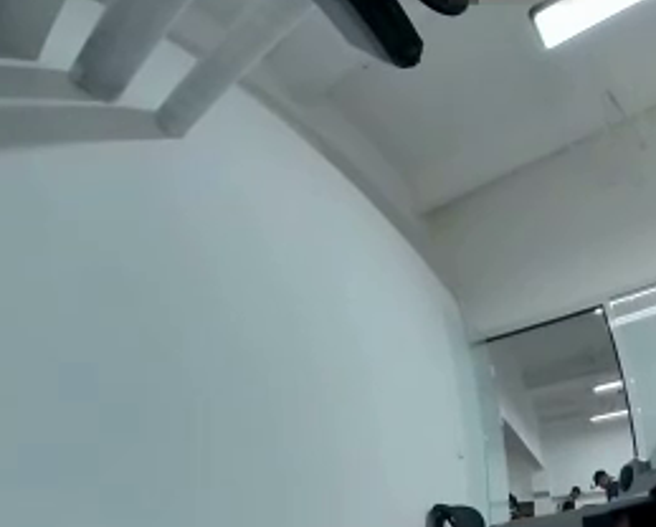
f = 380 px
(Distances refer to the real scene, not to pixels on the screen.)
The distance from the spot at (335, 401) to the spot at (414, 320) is 95 centimeters.
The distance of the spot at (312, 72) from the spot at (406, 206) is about 126 centimeters.
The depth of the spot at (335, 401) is 105 centimeters.
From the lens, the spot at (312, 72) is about 232 centimeters away.
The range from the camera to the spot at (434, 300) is 241 centimeters.
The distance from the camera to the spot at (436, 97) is 276 centimeters.
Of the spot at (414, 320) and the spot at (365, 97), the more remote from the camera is the spot at (365, 97).
